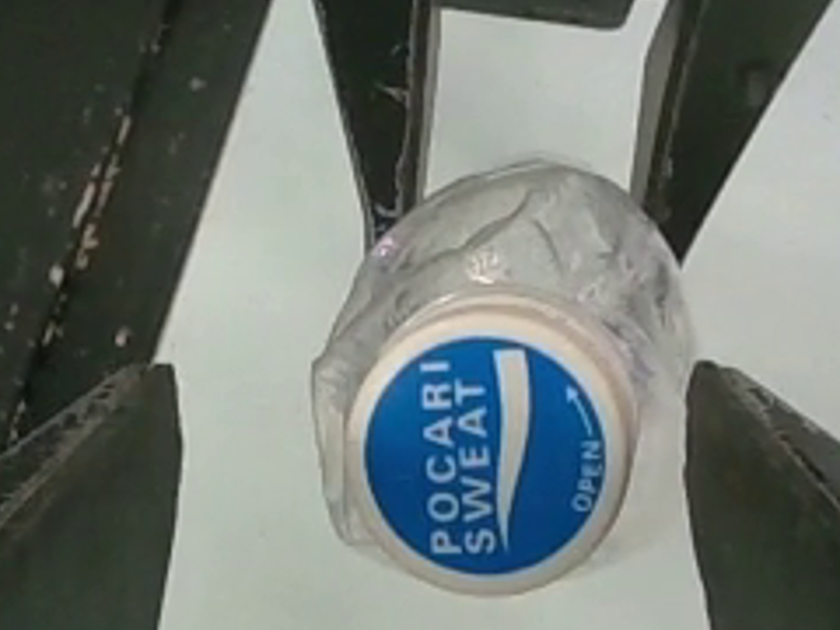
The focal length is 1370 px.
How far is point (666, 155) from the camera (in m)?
0.236
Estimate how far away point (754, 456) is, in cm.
11.6
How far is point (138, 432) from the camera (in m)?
0.127
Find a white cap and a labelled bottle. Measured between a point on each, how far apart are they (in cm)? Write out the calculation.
White cap: pixel (488, 432), depth ≈ 14.2 cm
Labelled bottle: pixel (505, 362), depth ≈ 14.0 cm
Gap in the image plane ≈ 0.8 cm
Depth gap = 14.2 - 14.0 = 0.2 cm
Distance = sqrt(gap in the image plane^2 + depth gap^2) = sqrt(0.8^2 + 0.2^2) = 0.8 cm
